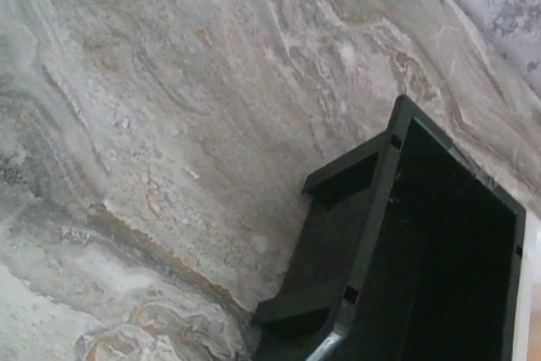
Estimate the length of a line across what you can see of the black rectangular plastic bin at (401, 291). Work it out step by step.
True size ≈ 13.3 cm
Opposite edges: (294, 250), (511, 334)
Size in the image = sqrt((511 - 294)^2 + (334 - 250)^2) = 233 px
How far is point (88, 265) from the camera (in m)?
0.227
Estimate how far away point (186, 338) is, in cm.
24.7
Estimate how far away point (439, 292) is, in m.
0.342
